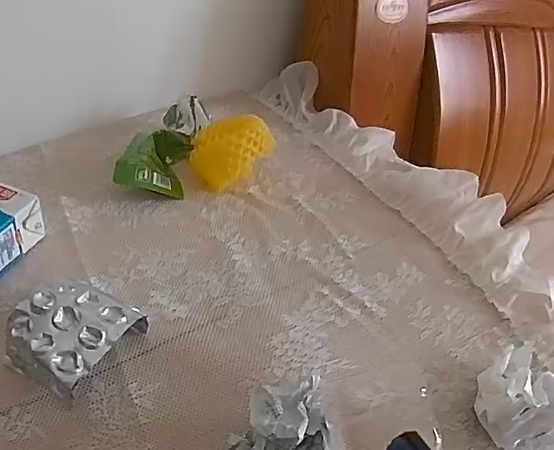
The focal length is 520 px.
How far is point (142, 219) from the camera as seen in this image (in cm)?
41.9

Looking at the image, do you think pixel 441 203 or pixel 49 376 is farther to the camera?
pixel 441 203

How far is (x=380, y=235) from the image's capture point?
0.446 metres

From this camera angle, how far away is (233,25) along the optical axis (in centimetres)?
56.0

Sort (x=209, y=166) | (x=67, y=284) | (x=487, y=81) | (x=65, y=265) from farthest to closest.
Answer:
(x=487, y=81)
(x=209, y=166)
(x=65, y=265)
(x=67, y=284)

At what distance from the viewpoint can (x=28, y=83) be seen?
0.451m

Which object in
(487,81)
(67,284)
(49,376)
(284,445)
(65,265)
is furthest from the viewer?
(487,81)

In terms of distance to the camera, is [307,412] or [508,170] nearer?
[307,412]

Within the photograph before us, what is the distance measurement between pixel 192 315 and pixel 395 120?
1.343ft

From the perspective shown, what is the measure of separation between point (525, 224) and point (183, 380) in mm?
975

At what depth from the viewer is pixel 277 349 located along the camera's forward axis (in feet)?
1.110

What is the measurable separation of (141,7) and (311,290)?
32.9 cm

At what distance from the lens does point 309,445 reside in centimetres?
25.3

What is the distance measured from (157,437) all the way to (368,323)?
17.2 centimetres

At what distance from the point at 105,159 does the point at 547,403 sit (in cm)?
43.1

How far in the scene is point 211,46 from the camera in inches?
22.04

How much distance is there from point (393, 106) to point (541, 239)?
2.034ft

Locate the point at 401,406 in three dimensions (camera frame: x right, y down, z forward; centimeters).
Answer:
(8.6, 11.6, 32.1)

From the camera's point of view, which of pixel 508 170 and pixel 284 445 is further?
pixel 508 170

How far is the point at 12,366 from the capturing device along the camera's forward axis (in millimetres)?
291

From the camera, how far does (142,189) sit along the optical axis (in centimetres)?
45.0

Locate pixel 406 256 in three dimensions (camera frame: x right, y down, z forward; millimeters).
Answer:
(110, 24, 430)

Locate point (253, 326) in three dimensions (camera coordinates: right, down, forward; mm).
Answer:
(-16, 69, 350)
